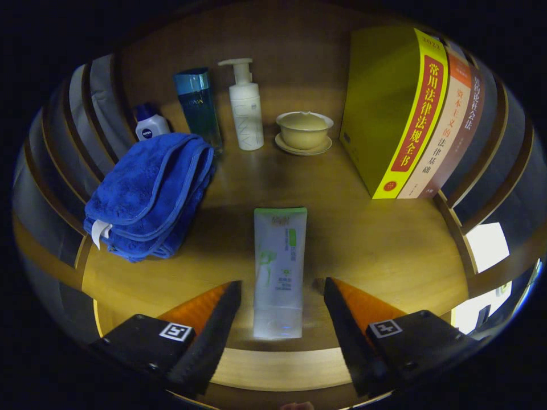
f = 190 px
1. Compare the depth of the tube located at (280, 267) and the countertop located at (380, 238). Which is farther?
My answer is the countertop.
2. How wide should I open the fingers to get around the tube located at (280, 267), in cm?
I'd put it at 4.1cm.
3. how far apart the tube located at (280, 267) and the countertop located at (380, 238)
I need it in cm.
approx 11.6cm
